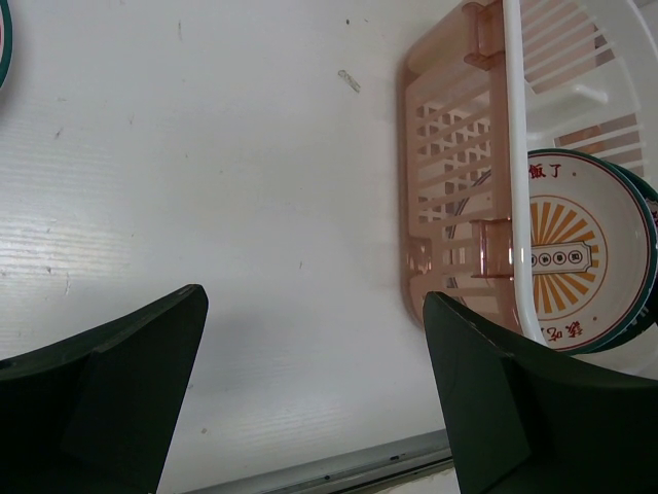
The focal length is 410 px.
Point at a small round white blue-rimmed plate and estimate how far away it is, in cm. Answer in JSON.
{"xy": [594, 254], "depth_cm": 35.5}
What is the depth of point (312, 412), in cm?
37.7
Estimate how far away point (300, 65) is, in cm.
39.6
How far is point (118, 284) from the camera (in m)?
0.30
